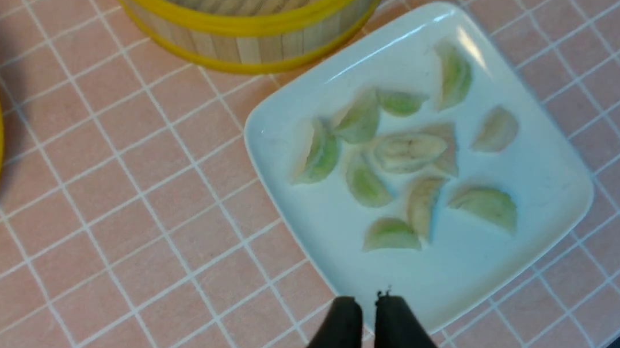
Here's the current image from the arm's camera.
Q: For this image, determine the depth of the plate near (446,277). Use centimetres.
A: 42.2cm
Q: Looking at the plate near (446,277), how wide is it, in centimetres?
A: 24.1cm
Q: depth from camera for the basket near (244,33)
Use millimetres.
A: 391mm
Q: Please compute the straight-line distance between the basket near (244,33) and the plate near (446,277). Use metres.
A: 0.247m
